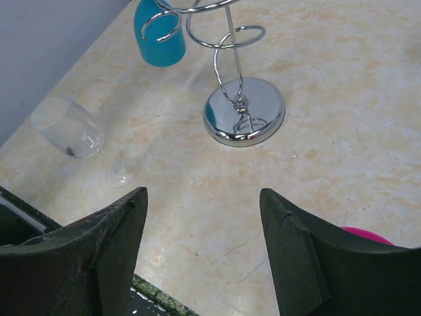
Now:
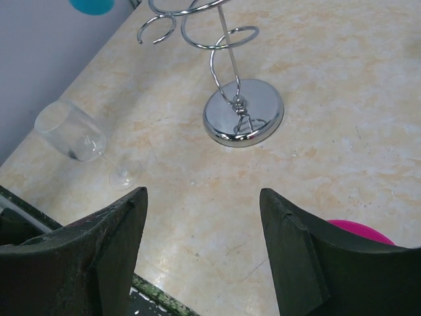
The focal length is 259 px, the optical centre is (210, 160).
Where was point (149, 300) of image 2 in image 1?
[147, 299]
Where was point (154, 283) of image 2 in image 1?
[152, 282]
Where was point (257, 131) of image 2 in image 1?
[258, 131]
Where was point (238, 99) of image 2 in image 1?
[240, 98]
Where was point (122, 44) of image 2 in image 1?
[118, 36]
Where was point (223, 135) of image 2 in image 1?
[223, 134]
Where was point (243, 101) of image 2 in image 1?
[245, 100]
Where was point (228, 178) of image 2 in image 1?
[228, 178]
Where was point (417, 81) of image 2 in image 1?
[416, 86]
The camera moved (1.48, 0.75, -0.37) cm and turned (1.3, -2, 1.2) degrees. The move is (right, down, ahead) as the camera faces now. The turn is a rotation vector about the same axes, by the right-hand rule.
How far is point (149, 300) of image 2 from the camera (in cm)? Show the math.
Match in image 1: (147, 299)
Lens distortion: small
Without the rotation = (147, 299) rotated by (-1.3, 2, -1.2) degrees = (159, 307)
Disparity in x = 159 - 149 = 10 px
Pixels from centre = 159 - 210 = -51 px
Depth = (focal length · move right - pixels from centre · move ahead) / disparity = (259 · 1.48 - (-51) · (-0.37)) / 10 = (383.32 - 18.87) / 10 = 364.45 / 10 = 36.4 cm
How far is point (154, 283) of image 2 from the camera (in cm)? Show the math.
Match in image 1: (152, 282)
Lens distortion: small
Without the rotation = (152, 282) rotated by (-1.3, 2, -1.2) degrees = (163, 289)
Disparity in x = 163 - 154 = 9 px, too small to triangulate
Depth by eye ≈ 37.0 cm
